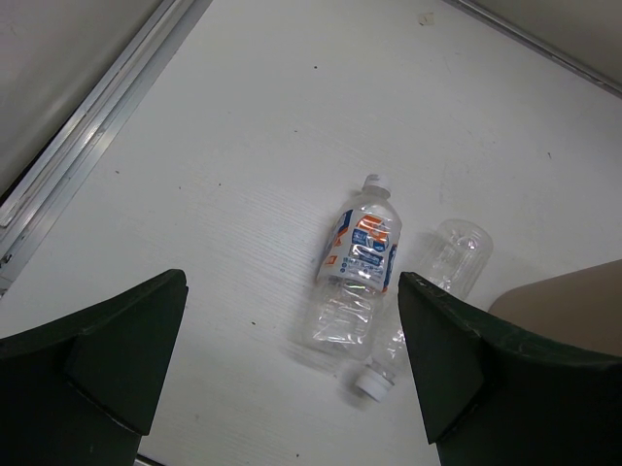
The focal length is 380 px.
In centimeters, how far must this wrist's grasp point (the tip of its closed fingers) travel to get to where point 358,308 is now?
21.7

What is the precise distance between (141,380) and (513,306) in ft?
1.330

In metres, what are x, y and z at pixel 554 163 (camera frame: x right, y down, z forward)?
(0.352, -0.103, 0.530)

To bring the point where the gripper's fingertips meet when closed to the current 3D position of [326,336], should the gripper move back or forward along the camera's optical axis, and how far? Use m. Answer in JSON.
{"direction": "forward", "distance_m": 0.199}

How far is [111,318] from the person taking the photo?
3.70 inches

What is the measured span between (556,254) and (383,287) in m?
0.283

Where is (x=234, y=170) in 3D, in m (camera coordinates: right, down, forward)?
(-0.078, -0.075, 0.431)

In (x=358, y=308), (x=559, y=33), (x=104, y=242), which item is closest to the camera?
(x=358, y=308)

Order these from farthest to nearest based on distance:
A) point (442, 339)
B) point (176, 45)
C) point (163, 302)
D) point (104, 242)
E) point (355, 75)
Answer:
point (355, 75), point (176, 45), point (104, 242), point (163, 302), point (442, 339)

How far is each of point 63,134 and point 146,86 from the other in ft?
0.342

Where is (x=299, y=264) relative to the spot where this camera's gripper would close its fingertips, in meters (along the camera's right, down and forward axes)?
(0.001, 0.014, 0.268)

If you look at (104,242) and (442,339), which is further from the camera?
(104,242)

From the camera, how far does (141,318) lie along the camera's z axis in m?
0.110

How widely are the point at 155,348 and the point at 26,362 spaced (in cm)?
5.6

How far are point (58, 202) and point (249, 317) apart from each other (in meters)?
0.228

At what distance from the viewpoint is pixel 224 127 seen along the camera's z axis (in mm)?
442

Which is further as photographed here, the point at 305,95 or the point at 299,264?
the point at 305,95

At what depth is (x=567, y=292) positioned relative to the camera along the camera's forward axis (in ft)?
1.122

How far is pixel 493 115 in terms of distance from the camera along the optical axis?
530 millimetres

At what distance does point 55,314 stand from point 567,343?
45.8cm

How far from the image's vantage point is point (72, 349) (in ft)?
0.256

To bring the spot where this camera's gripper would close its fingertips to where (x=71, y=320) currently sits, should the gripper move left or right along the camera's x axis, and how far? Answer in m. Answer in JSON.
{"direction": "left", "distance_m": 0.052}

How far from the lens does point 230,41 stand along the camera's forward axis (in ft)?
1.557

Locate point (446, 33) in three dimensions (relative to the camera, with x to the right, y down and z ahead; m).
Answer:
(0.209, -0.297, 0.552)

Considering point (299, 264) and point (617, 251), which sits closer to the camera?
point (299, 264)

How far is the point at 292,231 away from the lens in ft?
1.396

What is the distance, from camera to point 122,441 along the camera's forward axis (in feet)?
0.327
